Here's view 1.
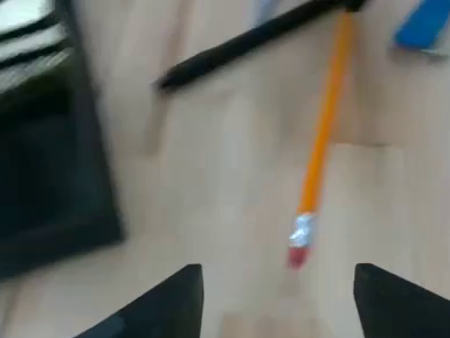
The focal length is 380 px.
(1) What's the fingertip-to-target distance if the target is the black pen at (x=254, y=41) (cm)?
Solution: It measures 17.4 cm.
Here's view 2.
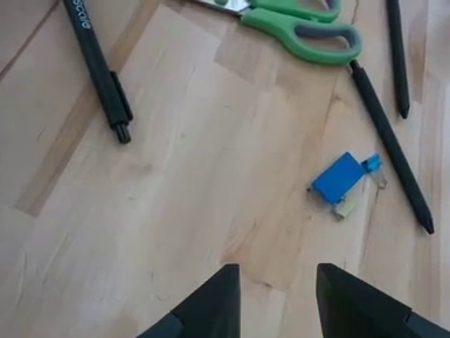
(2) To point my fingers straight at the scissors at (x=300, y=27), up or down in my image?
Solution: I'd say up.
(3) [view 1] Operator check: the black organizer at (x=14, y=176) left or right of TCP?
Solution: Left, as far as I can tell.
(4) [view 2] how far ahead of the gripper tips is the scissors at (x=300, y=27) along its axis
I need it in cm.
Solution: Approx. 21.0 cm.
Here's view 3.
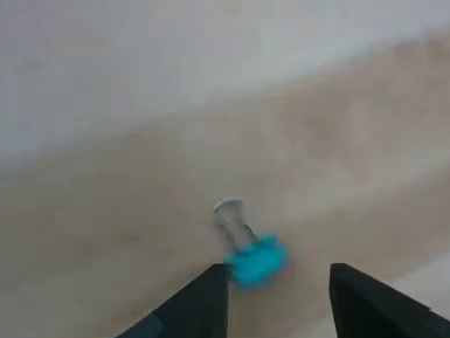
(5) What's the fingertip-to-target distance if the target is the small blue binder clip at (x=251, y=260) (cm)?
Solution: roughly 1.1 cm
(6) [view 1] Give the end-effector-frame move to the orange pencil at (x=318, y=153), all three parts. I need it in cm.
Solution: It needs 2.8 cm to the right, 1.7 cm up and 10.4 cm forward.
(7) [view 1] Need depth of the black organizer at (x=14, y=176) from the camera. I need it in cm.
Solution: About 20.7 cm.
